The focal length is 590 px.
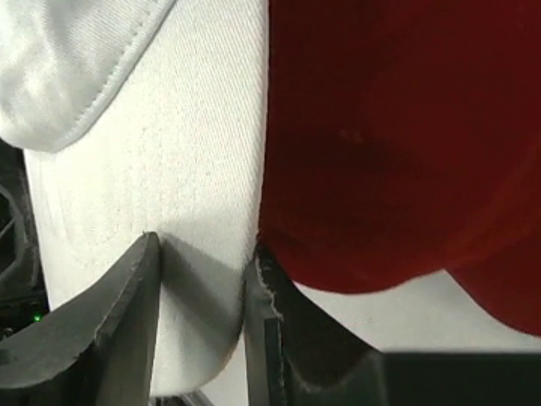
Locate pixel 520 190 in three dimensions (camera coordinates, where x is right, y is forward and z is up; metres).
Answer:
(0.082, 0.198, 0.004)

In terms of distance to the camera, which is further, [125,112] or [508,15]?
[508,15]

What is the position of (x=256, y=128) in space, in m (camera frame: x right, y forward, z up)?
(-0.003, 0.128, 0.016)

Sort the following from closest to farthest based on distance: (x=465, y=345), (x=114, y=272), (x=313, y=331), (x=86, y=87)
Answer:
(x=313, y=331) < (x=114, y=272) < (x=86, y=87) < (x=465, y=345)

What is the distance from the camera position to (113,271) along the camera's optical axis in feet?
0.38

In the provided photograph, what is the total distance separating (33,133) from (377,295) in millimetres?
368

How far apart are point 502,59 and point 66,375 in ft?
0.51

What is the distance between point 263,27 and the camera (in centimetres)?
12.4

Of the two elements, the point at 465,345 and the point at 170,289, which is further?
the point at 465,345

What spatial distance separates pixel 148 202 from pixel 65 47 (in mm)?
43

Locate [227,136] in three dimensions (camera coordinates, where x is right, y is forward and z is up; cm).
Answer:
(-1.0, 13.1, 1.5)

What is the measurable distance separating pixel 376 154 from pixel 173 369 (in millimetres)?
87

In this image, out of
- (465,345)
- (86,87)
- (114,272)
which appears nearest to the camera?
(114,272)

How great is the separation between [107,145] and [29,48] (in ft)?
0.10

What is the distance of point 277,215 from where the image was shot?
0.20 m

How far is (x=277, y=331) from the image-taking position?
0.09m

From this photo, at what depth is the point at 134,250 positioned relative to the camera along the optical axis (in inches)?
5.16

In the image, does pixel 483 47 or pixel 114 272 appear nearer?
pixel 114 272

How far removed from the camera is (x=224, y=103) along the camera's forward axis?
0.425ft

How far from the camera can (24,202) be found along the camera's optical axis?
26.7 cm

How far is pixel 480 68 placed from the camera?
0.17 m

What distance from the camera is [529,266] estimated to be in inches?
10.22
